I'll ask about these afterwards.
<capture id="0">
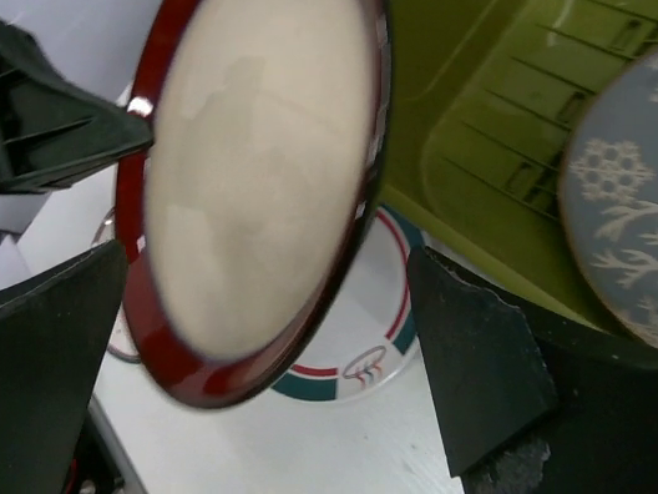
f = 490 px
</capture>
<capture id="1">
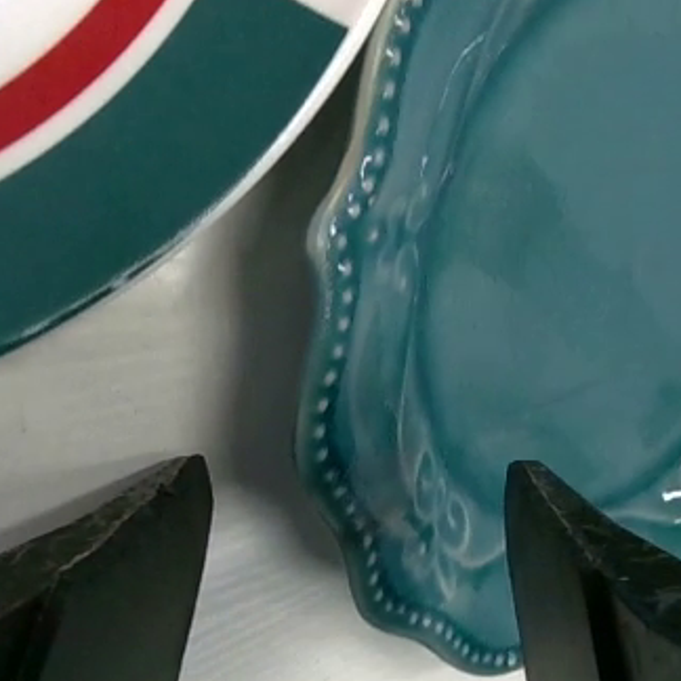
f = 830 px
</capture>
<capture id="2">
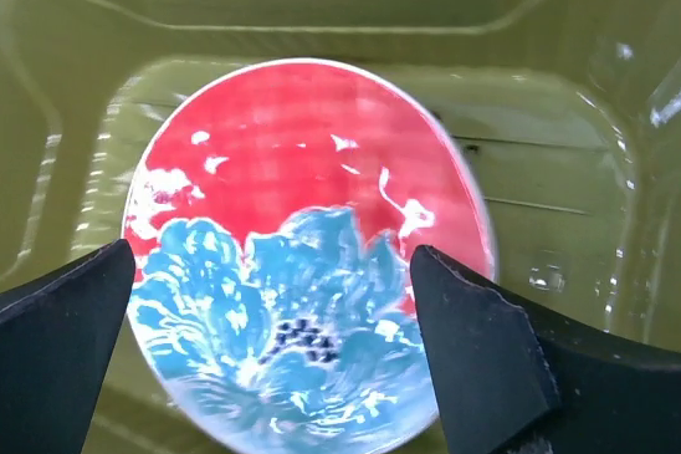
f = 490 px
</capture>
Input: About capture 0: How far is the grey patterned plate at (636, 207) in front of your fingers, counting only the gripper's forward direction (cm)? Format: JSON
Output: {"estimate_cm": 9.8}
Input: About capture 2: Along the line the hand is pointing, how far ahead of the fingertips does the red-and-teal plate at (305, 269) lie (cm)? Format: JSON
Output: {"estimate_cm": 3.1}
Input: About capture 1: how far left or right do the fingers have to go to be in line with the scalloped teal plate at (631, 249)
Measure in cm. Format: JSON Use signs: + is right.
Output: {"right_cm": 6.5}
